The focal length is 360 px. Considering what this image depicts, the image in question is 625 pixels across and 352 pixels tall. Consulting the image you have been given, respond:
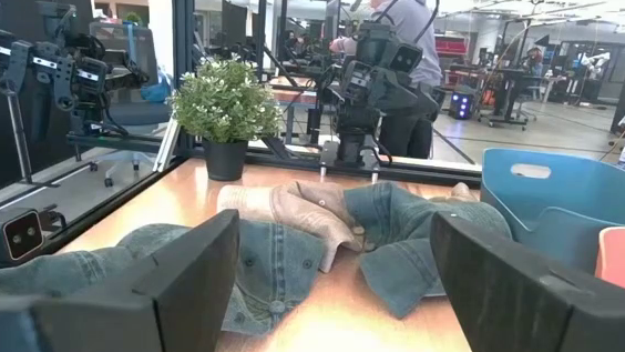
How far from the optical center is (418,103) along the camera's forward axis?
56.5 centimetres

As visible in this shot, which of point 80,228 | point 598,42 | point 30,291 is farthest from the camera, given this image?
point 598,42

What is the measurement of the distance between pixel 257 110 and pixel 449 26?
14.751ft

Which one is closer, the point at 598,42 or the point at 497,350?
the point at 497,350

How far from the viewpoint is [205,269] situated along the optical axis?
8.3cm

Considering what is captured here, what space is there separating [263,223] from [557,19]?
503.3cm

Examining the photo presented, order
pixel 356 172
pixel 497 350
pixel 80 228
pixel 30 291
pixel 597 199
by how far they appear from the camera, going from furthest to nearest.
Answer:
1. pixel 356 172
2. pixel 597 199
3. pixel 80 228
4. pixel 30 291
5. pixel 497 350

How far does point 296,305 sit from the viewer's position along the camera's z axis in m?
0.364

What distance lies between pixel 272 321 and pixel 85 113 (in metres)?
0.592

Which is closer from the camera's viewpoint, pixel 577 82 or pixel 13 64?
pixel 13 64

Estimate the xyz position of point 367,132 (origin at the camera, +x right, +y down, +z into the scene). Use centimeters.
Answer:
(11.2, -8.9, 74.6)

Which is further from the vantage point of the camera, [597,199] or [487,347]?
[597,199]

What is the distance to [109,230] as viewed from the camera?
46.9cm

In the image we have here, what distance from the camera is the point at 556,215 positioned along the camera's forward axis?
36.4 centimetres

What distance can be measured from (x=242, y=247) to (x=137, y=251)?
0.341 feet

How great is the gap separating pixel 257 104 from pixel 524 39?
15.457ft

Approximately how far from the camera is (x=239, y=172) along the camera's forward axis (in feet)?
2.231

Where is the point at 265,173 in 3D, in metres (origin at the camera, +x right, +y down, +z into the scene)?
(-0.096, -0.005, 0.729)

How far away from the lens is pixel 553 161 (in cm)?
56.8

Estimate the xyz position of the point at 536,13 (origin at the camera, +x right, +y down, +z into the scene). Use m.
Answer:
(2.565, -1.851, 4.163)

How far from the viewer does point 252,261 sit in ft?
1.255

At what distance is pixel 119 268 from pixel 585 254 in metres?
0.443

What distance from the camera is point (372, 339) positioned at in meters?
0.332
